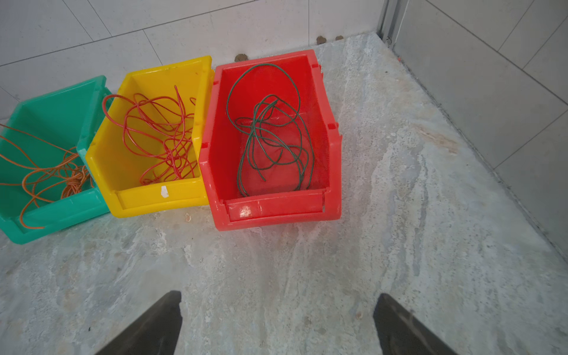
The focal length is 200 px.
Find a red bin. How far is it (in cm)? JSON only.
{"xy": [276, 209], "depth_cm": 19.1}
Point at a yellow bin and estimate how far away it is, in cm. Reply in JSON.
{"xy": [159, 199], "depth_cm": 21.8}
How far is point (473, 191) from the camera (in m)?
0.21
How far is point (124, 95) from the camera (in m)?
0.25
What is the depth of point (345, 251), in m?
0.20
